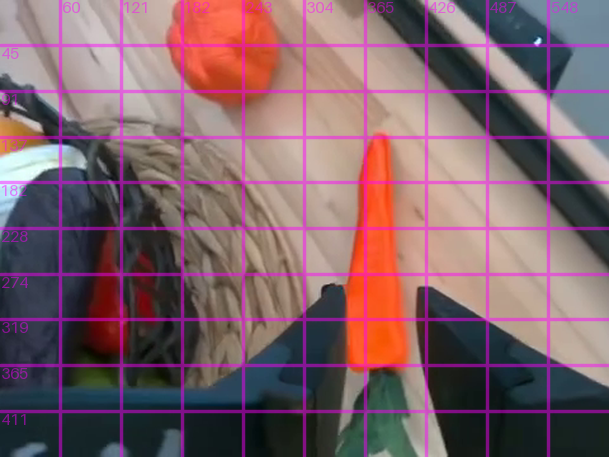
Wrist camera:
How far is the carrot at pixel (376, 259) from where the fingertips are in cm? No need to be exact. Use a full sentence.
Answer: The carrot at pixel (376, 259) lies roughly 15 centimetres from the fingertips.
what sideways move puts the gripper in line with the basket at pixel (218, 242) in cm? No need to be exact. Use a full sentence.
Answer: The lateral shift required before the jaws line up with the basket at pixel (218, 242) is 10 centimetres to the left.
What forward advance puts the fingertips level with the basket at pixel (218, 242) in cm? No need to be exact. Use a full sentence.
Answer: The axial distance from the jaws to the basket at pixel (218, 242) is 17 centimetres.
